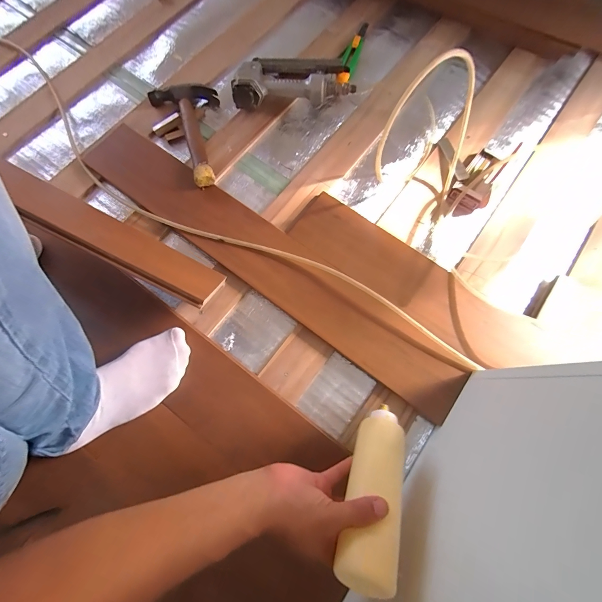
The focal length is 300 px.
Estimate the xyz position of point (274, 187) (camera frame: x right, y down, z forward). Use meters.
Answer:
(-0.056, -0.236, 0.616)

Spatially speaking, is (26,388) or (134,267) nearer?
(26,388)

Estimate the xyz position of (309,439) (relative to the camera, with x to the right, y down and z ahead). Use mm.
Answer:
(13, 220, 469)

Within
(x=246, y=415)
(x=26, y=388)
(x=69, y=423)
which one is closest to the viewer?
(x=26, y=388)

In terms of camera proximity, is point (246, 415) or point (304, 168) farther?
point (304, 168)

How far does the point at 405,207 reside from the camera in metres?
0.600

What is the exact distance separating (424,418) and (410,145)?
22.08 inches

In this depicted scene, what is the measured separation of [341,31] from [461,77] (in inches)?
12.72

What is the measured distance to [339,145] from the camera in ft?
2.169

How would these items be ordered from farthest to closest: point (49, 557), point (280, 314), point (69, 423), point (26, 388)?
point (280, 314) → point (69, 423) → point (26, 388) → point (49, 557)

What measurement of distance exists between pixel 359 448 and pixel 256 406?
18.5 centimetres

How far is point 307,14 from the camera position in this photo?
0.752m

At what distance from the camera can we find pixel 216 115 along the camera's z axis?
66.0 centimetres

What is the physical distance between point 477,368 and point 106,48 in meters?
1.071

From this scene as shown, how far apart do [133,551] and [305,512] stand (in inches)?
6.11

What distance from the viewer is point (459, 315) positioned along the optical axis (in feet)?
1.780

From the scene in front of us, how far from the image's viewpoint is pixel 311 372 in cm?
51.5

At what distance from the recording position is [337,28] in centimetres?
75.2

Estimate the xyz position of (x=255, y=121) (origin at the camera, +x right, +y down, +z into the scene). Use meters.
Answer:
(-0.099, -0.393, 0.647)

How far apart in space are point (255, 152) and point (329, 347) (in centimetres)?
44.2

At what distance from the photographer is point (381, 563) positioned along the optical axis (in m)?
0.286

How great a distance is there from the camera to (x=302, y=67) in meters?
0.659

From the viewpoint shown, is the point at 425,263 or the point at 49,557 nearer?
the point at 49,557
